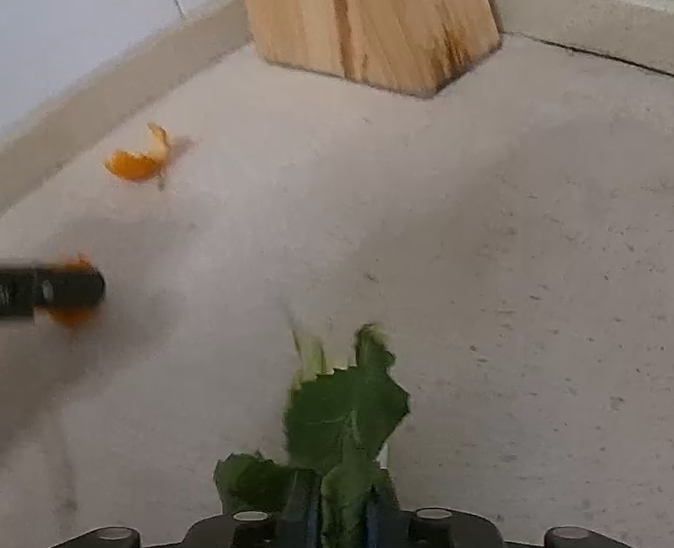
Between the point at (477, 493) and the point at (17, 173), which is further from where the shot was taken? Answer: point at (17, 173)
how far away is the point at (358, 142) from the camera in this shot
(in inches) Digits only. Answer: 12.7
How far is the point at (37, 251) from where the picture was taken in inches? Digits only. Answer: 13.5
